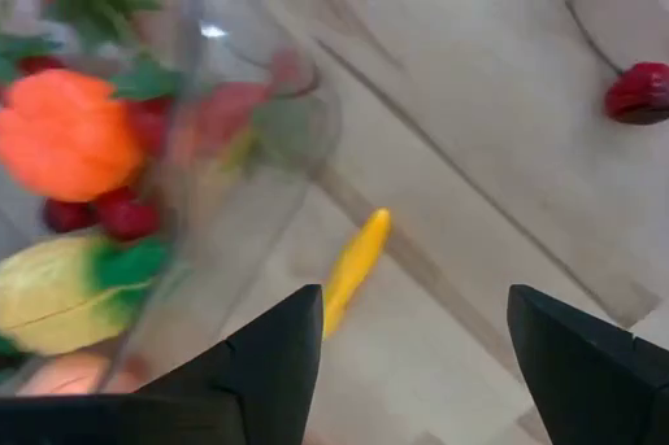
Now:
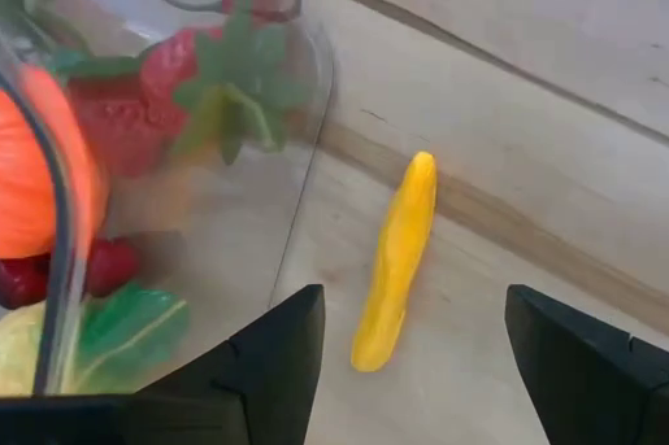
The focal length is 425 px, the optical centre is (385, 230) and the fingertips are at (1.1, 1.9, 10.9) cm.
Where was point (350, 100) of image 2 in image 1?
[343, 155]
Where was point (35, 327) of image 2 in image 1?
[80, 256]
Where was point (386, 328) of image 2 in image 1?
[329, 317]
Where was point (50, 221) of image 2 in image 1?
[103, 183]
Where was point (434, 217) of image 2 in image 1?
[380, 253]
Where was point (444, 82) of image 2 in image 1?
[410, 163]
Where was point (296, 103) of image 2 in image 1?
[306, 145]
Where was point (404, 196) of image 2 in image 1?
[363, 235]
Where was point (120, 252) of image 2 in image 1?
[143, 212]
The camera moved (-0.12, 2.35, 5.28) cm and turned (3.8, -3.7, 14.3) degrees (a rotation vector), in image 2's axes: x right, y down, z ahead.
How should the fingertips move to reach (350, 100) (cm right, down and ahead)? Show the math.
Match in image 1: (343, 155)
Lens distortion: small
Without the rotation = (343, 155) rotated by (-3.8, 3.7, -14.3) degrees = (357, 193)
Shift in y = 193 - 100 = 93 px
Pixels from centre = 193 - 230 = -37 px
Depth = (focal length * move down - pixels from centre * move ahead) / shift = (425 * 2.35 - (-37) * 5.28) / 93 = (998.75 - (-195.36)) / 93 = 1194.11 / 93 = 12.8 cm
Right of the camera = (x - centre x) * depth / focal length = (350 - 385) * 12.8 / 425 = -1.1 cm
Down from the camera = (y - centre y) * depth / focal length = (100 - 230) * 12.8 / 425 = -3.9 cm
From the fingertips = (right, down, depth) - fingertips = (-1.1, -3.9, 12.8) - (1.1, 1.9, 10.9) = (-2.2, -5.8, 1.9) cm
Between the fingers? no
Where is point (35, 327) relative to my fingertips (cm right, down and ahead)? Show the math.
Match in image 1: (80, 256)
Lens distortion: small
Without the rotation = (80, 256) rotated by (-3.8, 3.7, -14.3) degrees = (135, 352)
Shift in x = 135 - 35 = 100 px
Pixels from centre = 135 - 385 = -250 px
Depth = (focal length * move right - pixels from centre * move ahead) / shift = (425 * (-0.12) - (-250) * 5.28) / 100 = (-51 - (-1320)) / 100 = 1269 / 100 = 12.7 cm
Right of the camera = (x - centre x) * depth / focal length = (35 - 385) * 12.7 / 425 = -10.5 cm
Down from the camera = (y - centre y) * depth / focal length = (327 - 230) * 12.7 / 425 = 2.9 cm
From the fingertips = (right, down, depth) - fingertips = (-10.5, 2.9, 12.7) - (1.1, 1.9, 10.9) = (-11.6, 1.0, 1.8) cm
Between the fingers? no
